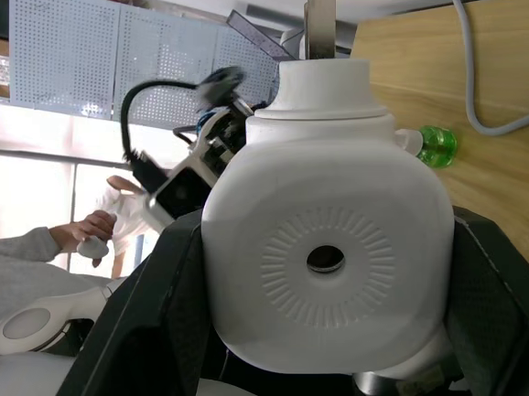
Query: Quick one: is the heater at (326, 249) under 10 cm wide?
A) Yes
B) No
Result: A
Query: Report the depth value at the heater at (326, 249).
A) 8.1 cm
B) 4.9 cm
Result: A
